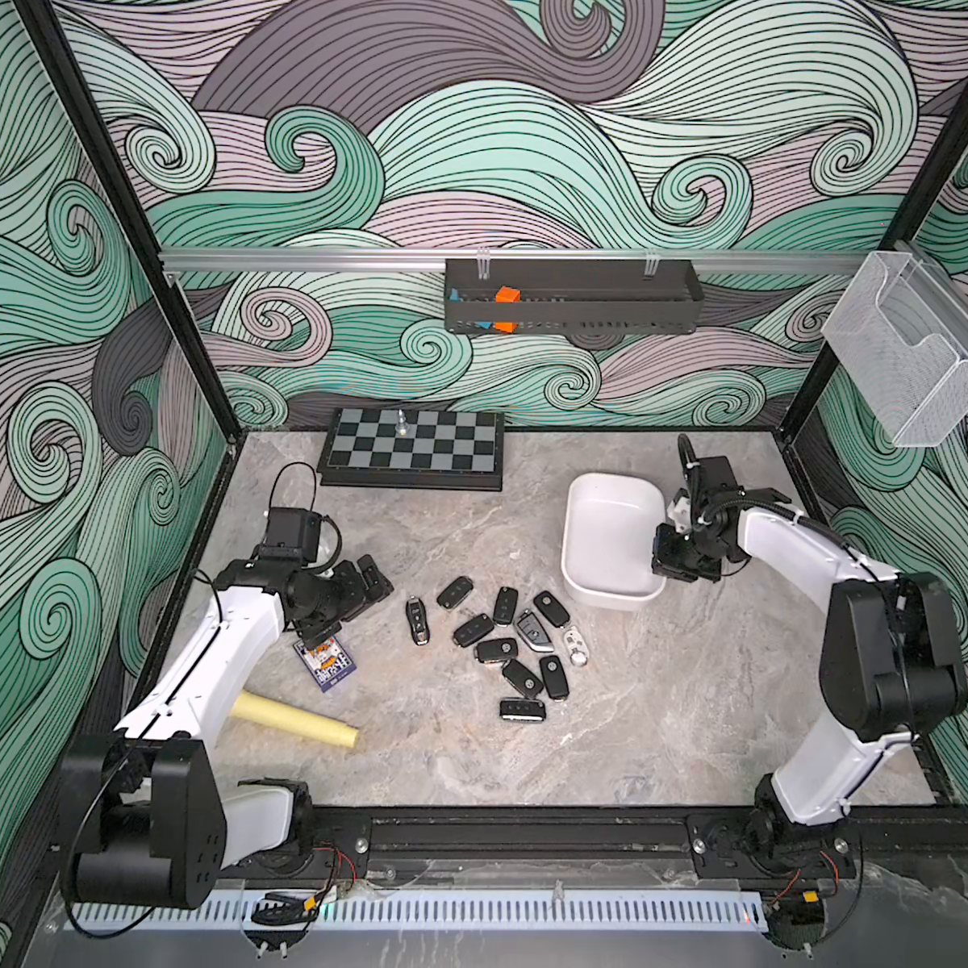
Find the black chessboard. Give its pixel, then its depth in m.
(439, 449), 1.155 m
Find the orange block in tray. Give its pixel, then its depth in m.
(504, 294), 0.884 m
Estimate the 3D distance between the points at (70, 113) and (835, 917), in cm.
141.3
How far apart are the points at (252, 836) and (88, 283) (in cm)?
75.8
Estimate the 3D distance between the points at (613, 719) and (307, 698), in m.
0.454
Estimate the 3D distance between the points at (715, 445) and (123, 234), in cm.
112.8
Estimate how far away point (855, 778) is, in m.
0.571
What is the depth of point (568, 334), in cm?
112.1
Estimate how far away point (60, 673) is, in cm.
77.8
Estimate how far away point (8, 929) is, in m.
0.691
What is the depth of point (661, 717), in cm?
86.1
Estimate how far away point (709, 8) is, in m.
0.735
